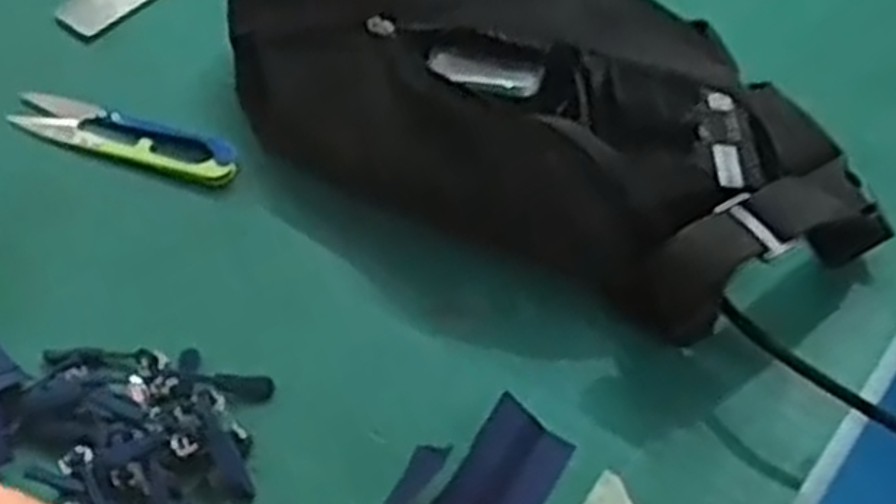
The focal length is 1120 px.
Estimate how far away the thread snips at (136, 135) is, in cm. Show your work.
Edges: (11, 114), (235, 176)
True size ≈ 11.4 cm
Size in the image = √((235 - 11)² + (176 - 114)²) = 232 px
Depth = focal length · true size / size in the image = 1120 · 11.4 / 232 = 55.0 cm
